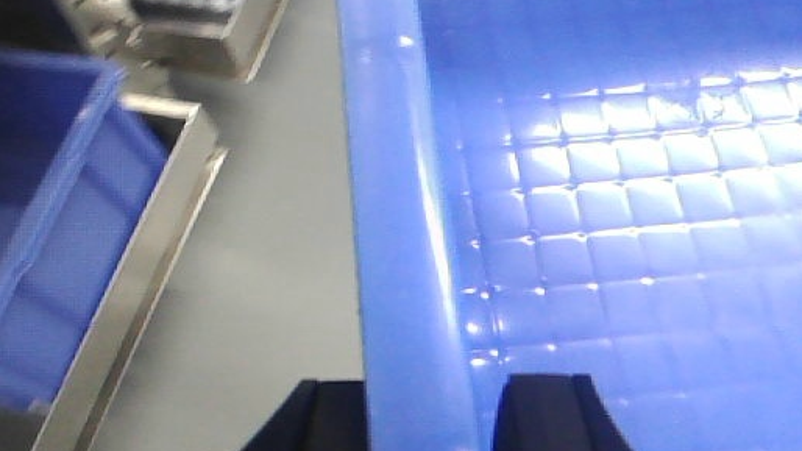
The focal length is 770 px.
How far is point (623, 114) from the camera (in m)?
0.312
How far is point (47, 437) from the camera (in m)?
0.897
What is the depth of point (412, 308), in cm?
11.2
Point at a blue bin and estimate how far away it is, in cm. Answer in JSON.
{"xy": [53, 252], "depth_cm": 82.9}
